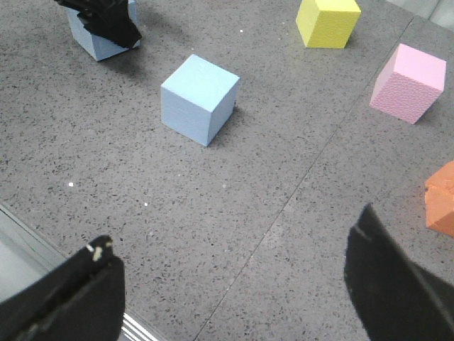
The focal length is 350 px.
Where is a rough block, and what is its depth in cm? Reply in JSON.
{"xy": [410, 81], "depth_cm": 41.0}
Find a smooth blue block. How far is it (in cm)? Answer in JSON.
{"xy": [100, 47], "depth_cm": 41.7}
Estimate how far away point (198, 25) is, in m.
0.504
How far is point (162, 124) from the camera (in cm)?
39.3
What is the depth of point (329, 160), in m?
0.396
